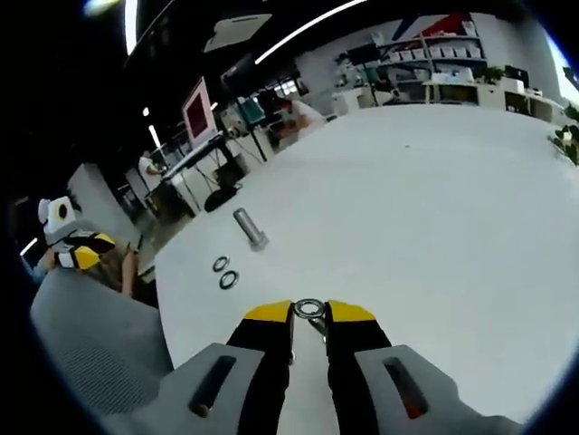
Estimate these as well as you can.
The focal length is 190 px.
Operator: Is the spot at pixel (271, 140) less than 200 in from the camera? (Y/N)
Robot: Y
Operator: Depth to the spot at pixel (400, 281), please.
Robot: 16.5 cm
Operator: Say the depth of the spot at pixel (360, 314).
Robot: 8.4 cm
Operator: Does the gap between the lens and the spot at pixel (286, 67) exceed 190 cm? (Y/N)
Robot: Y
